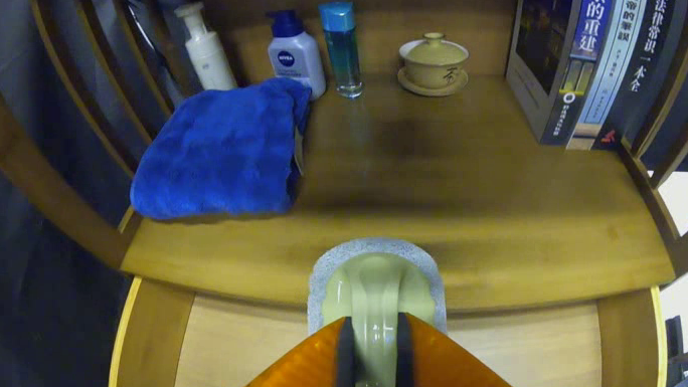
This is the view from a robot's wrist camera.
Of the lidded teacup located at (434,61) and the desk located at (487,189), the more distant from the viewpoint is the lidded teacup.
The distance between the lens and the blue towel located at (222,154) is 256 millimeters.
Going straight from the blue towel located at (222,154) to the spot at pixel (459,194) covers 199 millimeters.
Between the spot at pixel (459,194) and the open drawer located at (225,350), the more distant from the lens is the open drawer located at (225,350).
The estimated depth of the spot at pixel (557,263) from the camera is 202 millimeters.
From the camera's viewpoint, the farther of the spot at pixel (282,93) and the spot at pixel (536,296) is the spot at pixel (282,93).
